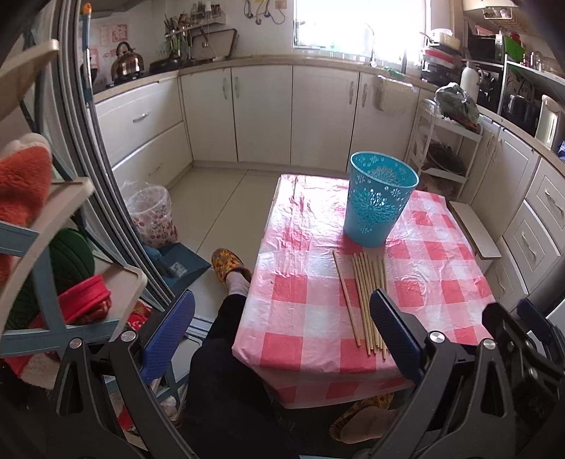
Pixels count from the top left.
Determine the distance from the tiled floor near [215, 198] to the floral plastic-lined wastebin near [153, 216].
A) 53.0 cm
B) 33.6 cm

A

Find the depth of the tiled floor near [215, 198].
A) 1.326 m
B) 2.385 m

A

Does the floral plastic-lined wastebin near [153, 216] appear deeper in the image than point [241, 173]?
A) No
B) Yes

A

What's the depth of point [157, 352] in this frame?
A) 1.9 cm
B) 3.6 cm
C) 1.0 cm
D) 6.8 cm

D

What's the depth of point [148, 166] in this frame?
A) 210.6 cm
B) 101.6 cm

B

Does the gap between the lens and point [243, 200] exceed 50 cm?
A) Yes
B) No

A

